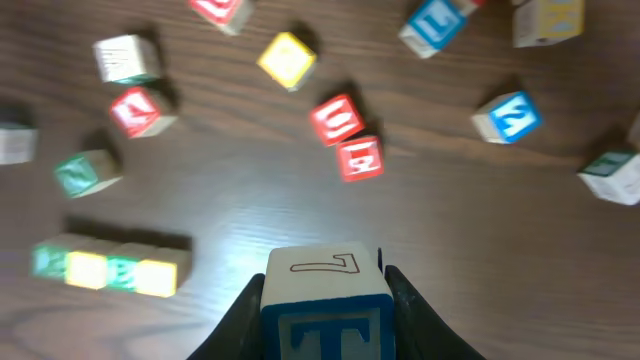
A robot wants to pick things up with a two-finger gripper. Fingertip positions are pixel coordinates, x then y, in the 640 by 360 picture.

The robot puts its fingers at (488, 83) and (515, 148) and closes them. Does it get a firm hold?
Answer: Yes

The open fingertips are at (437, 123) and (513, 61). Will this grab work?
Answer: No

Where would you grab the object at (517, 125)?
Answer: [[483, 77], [508, 159]]

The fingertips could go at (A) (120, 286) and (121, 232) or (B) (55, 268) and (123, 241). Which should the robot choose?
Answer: A

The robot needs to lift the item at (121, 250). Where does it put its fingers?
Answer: [[108, 225], [128, 293]]

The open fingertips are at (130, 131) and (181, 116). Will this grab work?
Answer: Yes

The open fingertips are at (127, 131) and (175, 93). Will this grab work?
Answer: Yes

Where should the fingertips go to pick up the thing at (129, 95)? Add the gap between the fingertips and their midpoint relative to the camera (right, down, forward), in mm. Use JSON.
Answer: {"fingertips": [[128, 138], [181, 96]], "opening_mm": 59, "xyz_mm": [-137, -52, 273]}

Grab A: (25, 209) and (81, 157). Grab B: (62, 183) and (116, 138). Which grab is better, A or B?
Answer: B

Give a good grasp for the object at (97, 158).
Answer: [[73, 204], [132, 153]]

